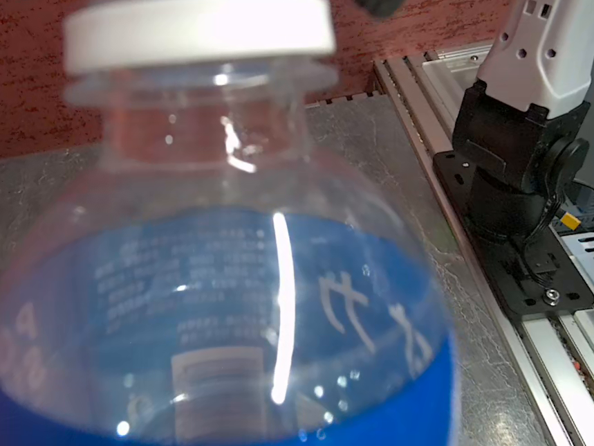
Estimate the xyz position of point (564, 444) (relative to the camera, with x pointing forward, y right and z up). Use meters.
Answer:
(0.377, 0.188, -0.146)

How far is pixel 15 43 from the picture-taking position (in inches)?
23.64

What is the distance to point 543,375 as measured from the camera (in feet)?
1.348

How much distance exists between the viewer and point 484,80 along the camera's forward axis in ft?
1.268

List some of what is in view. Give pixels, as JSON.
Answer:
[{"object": "blue-labelled bottle", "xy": [210, 346]}]

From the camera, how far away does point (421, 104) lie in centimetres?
64.1

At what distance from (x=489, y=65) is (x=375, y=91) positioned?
1.042 feet

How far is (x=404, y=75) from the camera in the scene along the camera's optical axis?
0.685 m

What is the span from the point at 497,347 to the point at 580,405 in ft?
0.208

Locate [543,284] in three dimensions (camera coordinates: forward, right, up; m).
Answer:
(0.444, 0.210, -0.048)

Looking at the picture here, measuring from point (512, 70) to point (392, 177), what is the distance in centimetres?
21.4

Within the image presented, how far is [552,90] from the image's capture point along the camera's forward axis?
34.3 cm

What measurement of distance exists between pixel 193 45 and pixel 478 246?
472 mm

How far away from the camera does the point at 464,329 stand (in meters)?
0.436

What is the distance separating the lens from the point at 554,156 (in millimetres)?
386
